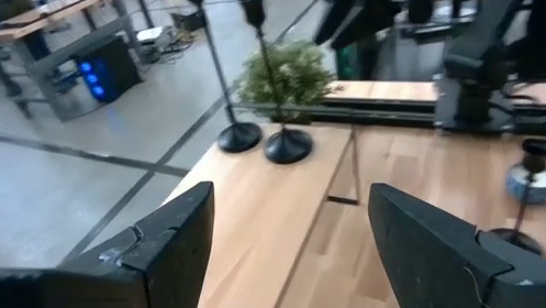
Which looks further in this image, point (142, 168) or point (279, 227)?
point (142, 168)

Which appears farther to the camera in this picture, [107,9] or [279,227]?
[107,9]

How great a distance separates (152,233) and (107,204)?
2.273 metres

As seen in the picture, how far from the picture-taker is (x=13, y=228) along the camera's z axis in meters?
2.094

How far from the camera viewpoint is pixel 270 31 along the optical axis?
12.881 ft

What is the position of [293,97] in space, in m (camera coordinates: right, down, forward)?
(0.036, -0.100, 0.628)

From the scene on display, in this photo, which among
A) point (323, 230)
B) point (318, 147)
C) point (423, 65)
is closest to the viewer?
point (318, 147)

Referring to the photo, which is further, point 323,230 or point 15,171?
point 15,171

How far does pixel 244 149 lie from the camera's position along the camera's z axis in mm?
521

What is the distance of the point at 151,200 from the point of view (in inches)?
80.35

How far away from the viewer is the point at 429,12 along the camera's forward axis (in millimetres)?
394

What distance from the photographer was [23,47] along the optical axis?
2.840 m

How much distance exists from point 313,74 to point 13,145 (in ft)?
10.843

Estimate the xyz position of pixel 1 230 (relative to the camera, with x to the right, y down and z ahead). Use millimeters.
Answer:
(-1647, 464, 2098)

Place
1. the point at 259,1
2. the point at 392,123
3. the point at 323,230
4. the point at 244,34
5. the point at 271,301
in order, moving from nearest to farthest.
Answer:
the point at 271,301 → the point at 259,1 → the point at 323,230 → the point at 392,123 → the point at 244,34

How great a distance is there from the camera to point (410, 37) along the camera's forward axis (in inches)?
104.97

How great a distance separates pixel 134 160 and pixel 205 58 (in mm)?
1700

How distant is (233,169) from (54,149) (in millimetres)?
2889

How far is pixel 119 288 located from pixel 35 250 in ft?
7.584

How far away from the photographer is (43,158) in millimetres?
2709

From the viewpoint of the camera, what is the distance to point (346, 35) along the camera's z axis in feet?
1.432

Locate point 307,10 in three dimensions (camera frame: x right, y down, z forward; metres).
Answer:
(0.408, -1.725, 4.242)

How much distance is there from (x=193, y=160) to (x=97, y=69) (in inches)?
61.29
